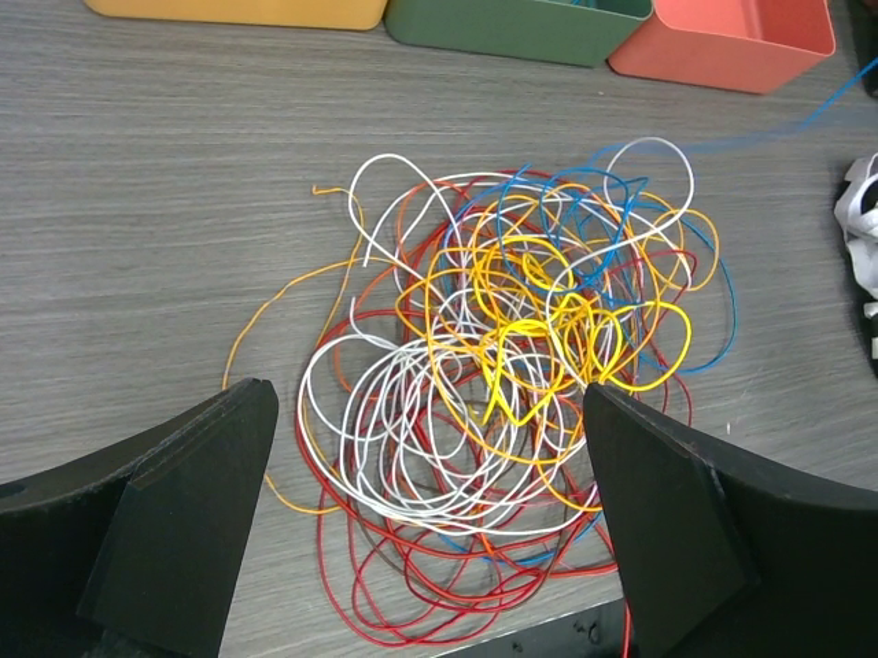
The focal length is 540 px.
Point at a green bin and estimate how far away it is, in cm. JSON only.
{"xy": [550, 30], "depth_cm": 37.0}
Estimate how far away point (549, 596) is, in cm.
34.4
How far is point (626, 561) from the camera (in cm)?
11.9
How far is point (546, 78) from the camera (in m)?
0.408
